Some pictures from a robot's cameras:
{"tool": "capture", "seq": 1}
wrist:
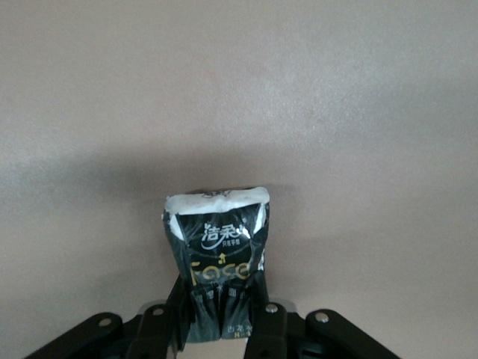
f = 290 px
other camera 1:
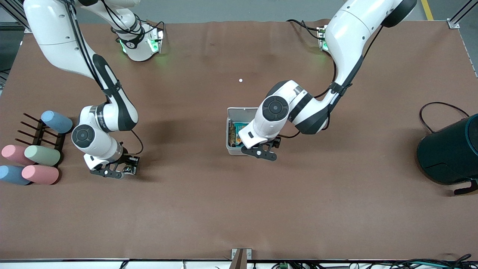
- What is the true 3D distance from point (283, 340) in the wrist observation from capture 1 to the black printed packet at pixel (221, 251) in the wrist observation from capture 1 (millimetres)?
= 48
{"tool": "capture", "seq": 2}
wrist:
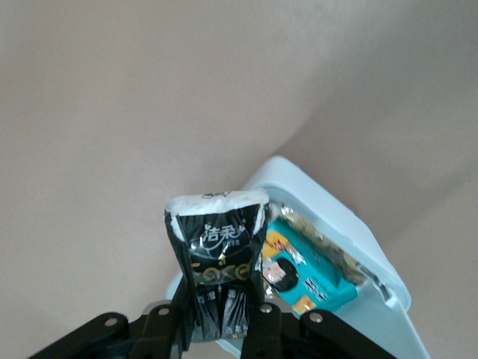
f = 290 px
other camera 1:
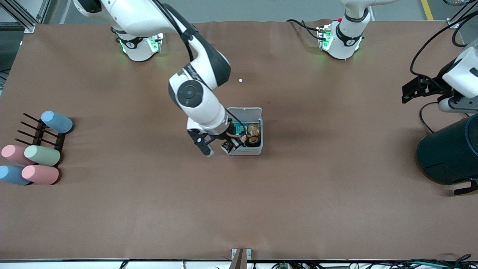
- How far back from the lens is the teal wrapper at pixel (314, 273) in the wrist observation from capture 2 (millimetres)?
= 238
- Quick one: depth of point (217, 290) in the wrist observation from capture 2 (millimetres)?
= 139
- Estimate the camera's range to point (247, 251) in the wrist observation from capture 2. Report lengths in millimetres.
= 135
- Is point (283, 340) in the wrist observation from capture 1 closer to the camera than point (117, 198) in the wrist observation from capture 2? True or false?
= True
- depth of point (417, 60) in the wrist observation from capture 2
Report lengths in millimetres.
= 265
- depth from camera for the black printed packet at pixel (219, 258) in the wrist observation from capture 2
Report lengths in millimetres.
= 133
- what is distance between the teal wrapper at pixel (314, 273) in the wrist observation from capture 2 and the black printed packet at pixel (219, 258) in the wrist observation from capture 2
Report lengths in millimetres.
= 133
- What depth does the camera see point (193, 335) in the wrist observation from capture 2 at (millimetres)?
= 138
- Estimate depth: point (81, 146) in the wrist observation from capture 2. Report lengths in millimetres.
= 350
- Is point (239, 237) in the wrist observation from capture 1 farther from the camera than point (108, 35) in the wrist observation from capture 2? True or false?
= False
